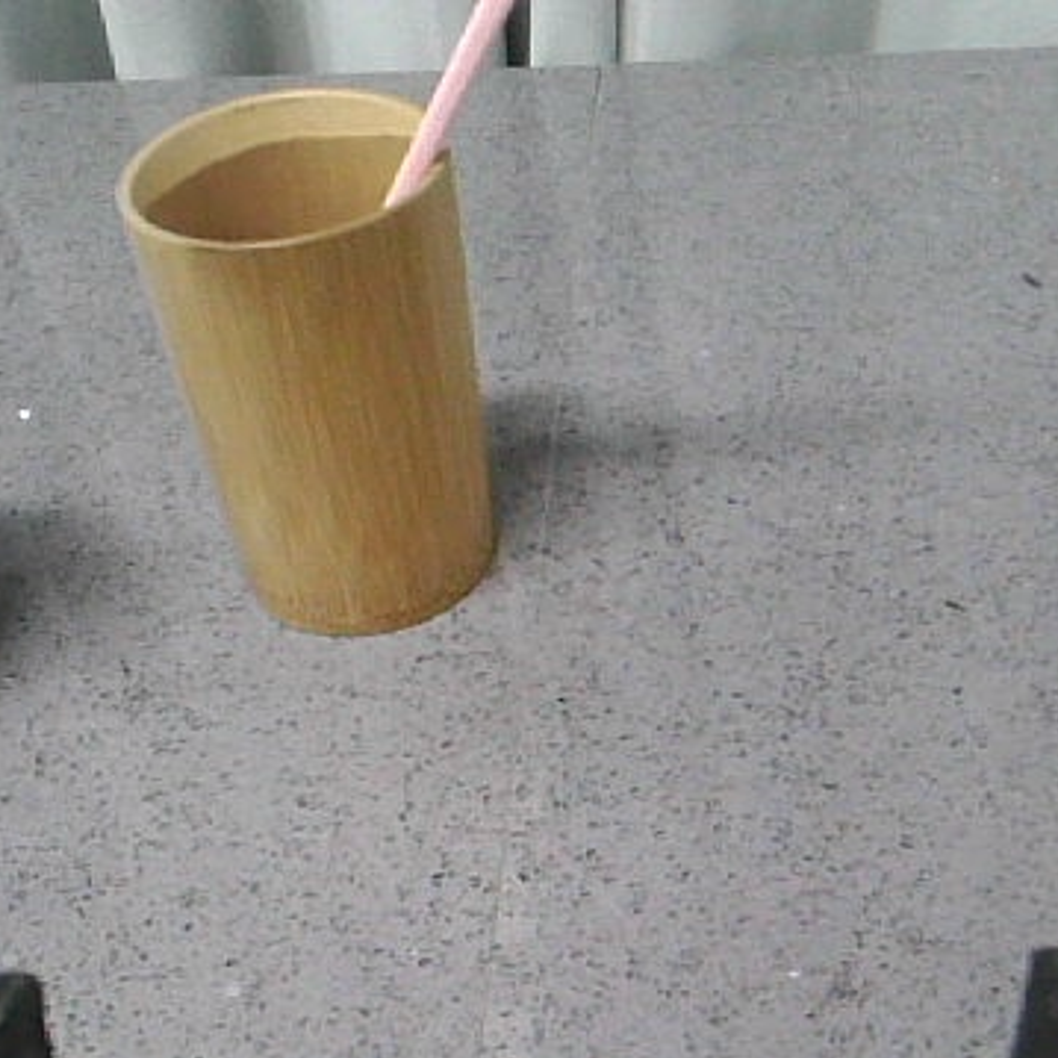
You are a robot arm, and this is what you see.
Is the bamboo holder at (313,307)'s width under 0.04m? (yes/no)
no
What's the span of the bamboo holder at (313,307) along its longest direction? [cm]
The longest visible dimension of the bamboo holder at (313,307) is 14.7cm.
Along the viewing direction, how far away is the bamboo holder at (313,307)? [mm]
The distance from the camera to the bamboo holder at (313,307) is 345mm.
